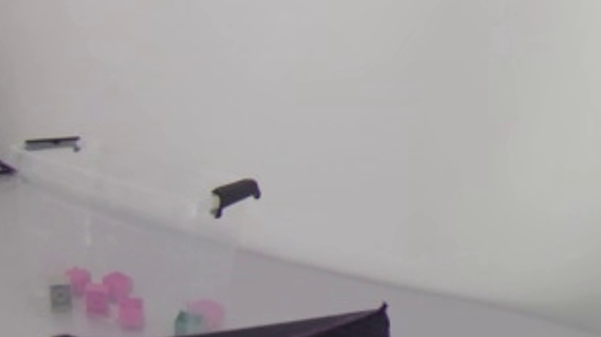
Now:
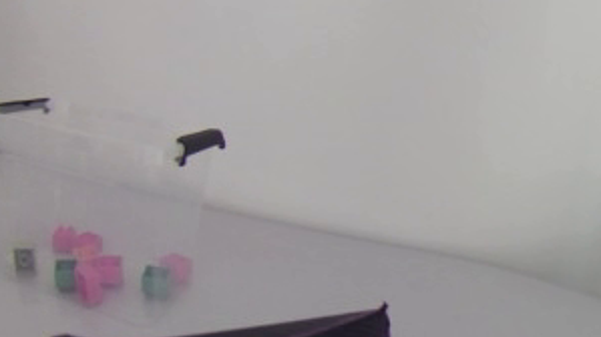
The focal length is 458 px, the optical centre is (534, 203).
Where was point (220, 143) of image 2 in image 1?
[255, 193]
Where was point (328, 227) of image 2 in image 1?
[362, 273]
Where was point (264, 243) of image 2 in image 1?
[297, 288]
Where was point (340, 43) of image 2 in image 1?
[374, 88]
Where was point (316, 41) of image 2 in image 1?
[349, 86]
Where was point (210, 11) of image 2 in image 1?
[241, 53]
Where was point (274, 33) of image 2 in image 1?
[306, 77]
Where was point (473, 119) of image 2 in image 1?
[508, 166]
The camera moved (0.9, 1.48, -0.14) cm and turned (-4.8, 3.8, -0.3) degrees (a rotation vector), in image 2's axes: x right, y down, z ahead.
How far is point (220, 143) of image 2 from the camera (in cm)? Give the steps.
Same point in image 1: (255, 193)
Lens distortion: too large to triangulate
Estimated depth ≈ 38.9 cm
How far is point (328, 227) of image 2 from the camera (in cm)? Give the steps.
Same point in image 1: (362, 273)
Lens distortion: too large to triangulate
Estimated depth ≈ 74.8 cm
